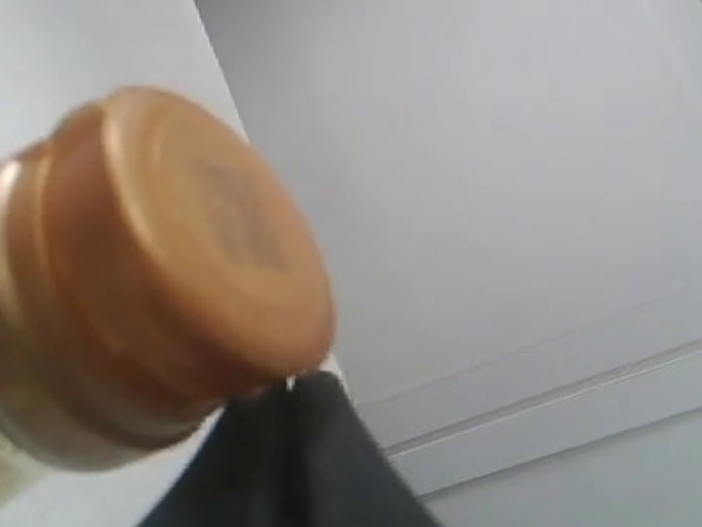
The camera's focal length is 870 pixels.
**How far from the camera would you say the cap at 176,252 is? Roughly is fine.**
4 inches

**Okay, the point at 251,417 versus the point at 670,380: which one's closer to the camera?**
The point at 251,417

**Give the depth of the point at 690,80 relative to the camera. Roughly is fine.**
36 inches

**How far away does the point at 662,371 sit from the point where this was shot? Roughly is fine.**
37 inches

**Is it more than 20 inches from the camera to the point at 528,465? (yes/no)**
Yes

